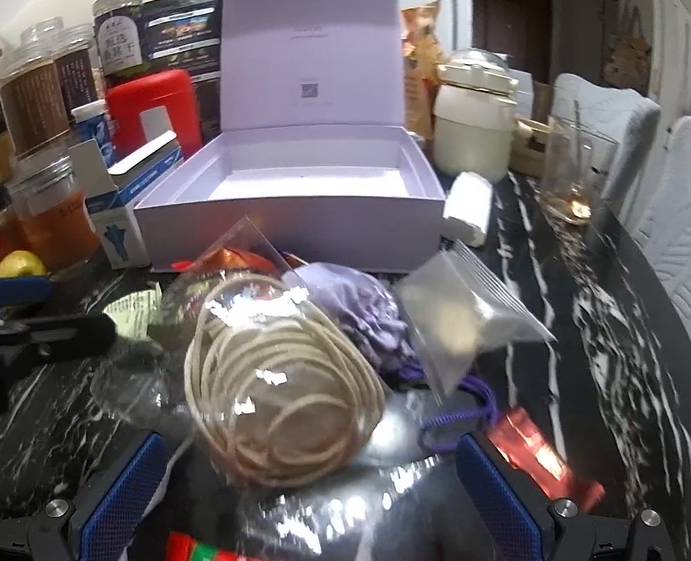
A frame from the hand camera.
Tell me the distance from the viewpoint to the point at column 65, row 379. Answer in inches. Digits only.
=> 6.5
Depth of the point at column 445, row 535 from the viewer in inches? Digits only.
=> 4.4
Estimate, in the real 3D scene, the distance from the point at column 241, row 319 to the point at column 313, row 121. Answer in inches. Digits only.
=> 13.6
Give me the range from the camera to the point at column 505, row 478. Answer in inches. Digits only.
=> 3.0
